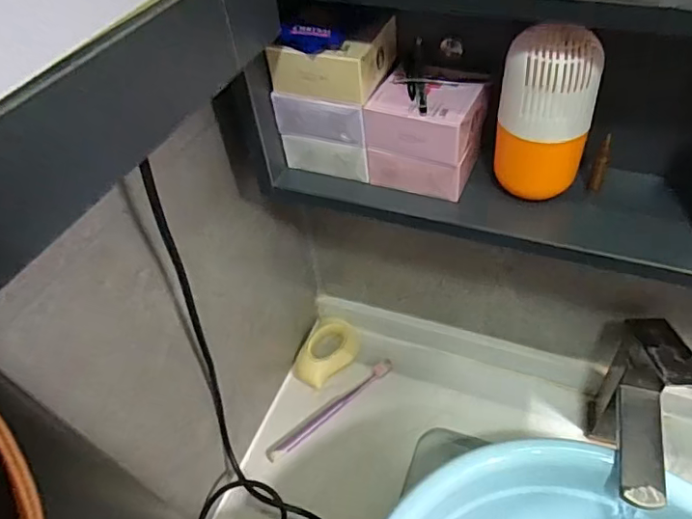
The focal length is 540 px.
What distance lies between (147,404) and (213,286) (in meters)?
0.117

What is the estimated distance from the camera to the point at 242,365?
61.3cm

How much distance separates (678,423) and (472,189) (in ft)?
1.448

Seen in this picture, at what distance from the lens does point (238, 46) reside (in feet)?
1.098

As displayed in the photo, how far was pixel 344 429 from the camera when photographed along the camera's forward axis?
0.698 meters

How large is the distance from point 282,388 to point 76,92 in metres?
0.538

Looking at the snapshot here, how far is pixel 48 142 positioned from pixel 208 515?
1.712ft

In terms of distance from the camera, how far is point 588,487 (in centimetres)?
51.8

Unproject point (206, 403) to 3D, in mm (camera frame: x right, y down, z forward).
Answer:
(-138, 144, 548)

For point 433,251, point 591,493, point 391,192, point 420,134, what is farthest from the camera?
point 433,251

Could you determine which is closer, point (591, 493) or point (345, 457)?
point (591, 493)

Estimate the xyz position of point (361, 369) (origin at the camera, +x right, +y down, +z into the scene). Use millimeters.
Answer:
(22, 150, 731)

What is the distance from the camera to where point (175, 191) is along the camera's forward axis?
16.84 inches

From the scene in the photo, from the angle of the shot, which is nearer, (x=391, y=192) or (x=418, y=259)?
(x=391, y=192)

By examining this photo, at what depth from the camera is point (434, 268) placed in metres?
0.649

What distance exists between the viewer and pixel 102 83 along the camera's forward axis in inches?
10.04

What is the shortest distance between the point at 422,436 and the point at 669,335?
30.9cm

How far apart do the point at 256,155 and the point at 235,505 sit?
0.412 meters

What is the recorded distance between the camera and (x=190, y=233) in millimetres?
461

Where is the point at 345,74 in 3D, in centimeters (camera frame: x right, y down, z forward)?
(0.0, -13.4, 39.3)

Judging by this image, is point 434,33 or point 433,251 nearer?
point 434,33

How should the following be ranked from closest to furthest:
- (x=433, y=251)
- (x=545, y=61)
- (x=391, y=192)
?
(x=545, y=61)
(x=391, y=192)
(x=433, y=251)

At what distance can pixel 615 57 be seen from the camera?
41.7 cm
